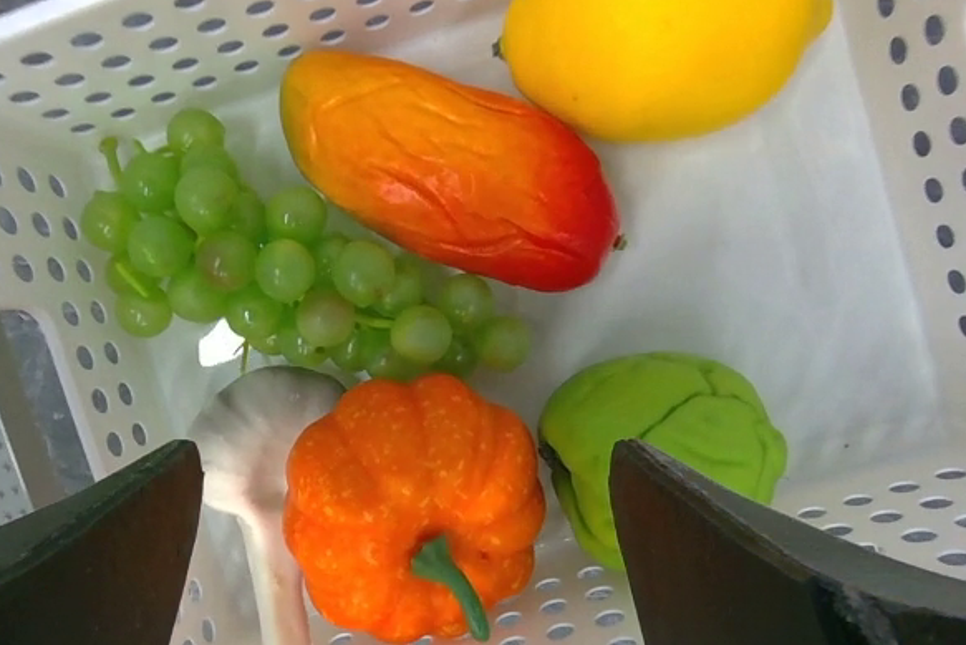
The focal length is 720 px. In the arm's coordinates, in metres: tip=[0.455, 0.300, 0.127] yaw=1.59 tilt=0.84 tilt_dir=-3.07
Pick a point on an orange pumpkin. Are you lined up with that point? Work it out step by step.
Orange pumpkin: at (410, 494)
Going straight down, the gripper lands at: (417, 422)
Offset right in the image ≈ -0.002 m
Offset up in the image ≈ -0.019 m
Image right, in the arm's axes = (cos(yaw), sin(yaw)) = (cos(1.59), sin(1.59)) = (-0.019, 1.000)
Image up, in the arm's axes = (-sin(yaw), cos(yaw)) = (-1.000, -0.019)
Move = offset right * image right + offset up * image up = -0.002 * (-0.019, 1.000) + (-0.019) * (-1.000, -0.019) = (0.019, -0.002) m
Goal = tip + move = (0.455, 0.300) + (0.019, -0.002) = (0.474, 0.298) m
Length of the move = sqrt(0.019^2 + (-0.002)^2) = 0.019 m
Lined up (within 0.02 m)? 0.019 < 0.02, so yes
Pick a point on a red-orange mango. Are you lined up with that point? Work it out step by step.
Red-orange mango: at (451, 171)
Going straight down, the gripper lands at: (417, 422)
Offset right in the image ≈ 0.009 m
Offset up in the image ≈ 0.071 m
Image right, in the arm's axes = (cos(yaw), sin(yaw)) = (cos(1.59), sin(1.59)) = (-0.019, 1.000)
Image up, in the arm's axes = (-sin(yaw), cos(yaw)) = (-1.000, -0.019)
Move = offset right * image right + offset up * image up = 0.009 * (-0.019, 1.000) + 0.071 * (-1.000, -0.019) = (-0.071, 0.008) m
Goal = tip + move = (0.455, 0.300) + (-0.071, 0.008) = (0.384, 0.308) m
Length of the move = sqrt((-0.071)^2 + 0.008^2) = 0.071 m
Lined up (within 0.02 m)? 0.071 >= 0.02, so no
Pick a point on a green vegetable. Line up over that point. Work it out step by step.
Green vegetable: at (666, 428)
Going straight down, the gripper lands at: (417, 422)
Offset right in the image ≈ 0.068 m
Offset up in the image ≈ 0.000 m
Image right, in the arm's axes = (cos(yaw), sin(yaw)) = (cos(1.59), sin(1.59)) = (-0.019, 1.000)
Image up, in the arm's axes = (-sin(yaw), cos(yaw)) = (-1.000, -0.019)
Move = offset right * image right + offset up * image up = 0.068 * (-0.019, 1.000) + 0.000 * (-1.000, -0.019) = (-0.001, 0.068) m
Goal = tip + move = (0.455, 0.300) + (-0.001, 0.068) = (0.454, 0.368) m
Length of the move = sqrt((-0.001)^2 + 0.068^2) = 0.068 m
Lined up to begin with (within 0.02 m)? 0.068 >= 0.02, so no
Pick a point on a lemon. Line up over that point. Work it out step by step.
Lemon: at (658, 30)
Going straight down, the gripper lands at: (417, 422)
Offset right in the image ≈ 0.064 m
Offset up in the image ≈ 0.106 m
Image right, in the arm's axes = (cos(yaw), sin(yaw)) = (cos(1.59), sin(1.59)) = (-0.019, 1.000)
Image up, in the arm's axes = (-sin(yaw), cos(yaw)) = (-1.000, -0.019)
Move = offset right * image right + offset up * image up = 0.064 * (-0.019, 1.000) + 0.106 * (-1.000, -0.019) = (-0.107, 0.062) m
Goal = tip + move = (0.455, 0.300) + (-0.107, 0.062) = (0.348, 0.362) m
Length of the move = sqrt((-0.107)^2 + 0.062^2) = 0.124 m
Lined up to begin with (within 0.02 m)? 0.124 >= 0.02, so no
